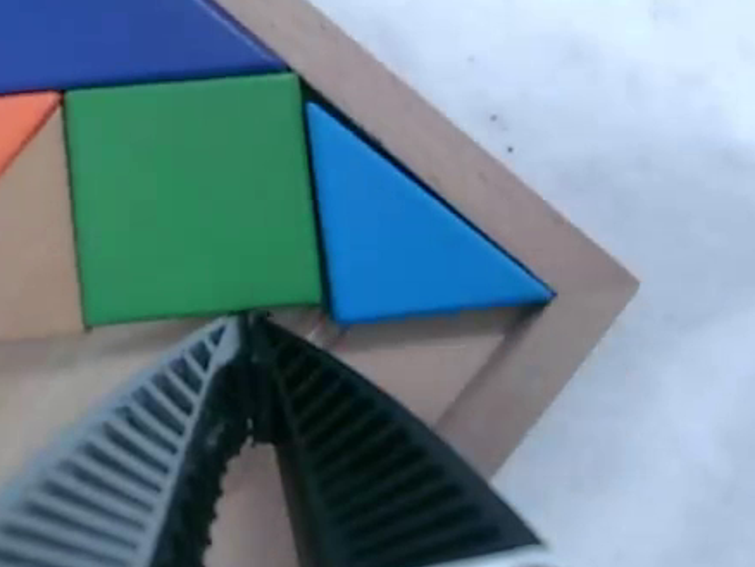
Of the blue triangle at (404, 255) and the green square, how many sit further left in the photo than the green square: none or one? none
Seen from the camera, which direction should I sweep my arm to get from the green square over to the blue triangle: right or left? right
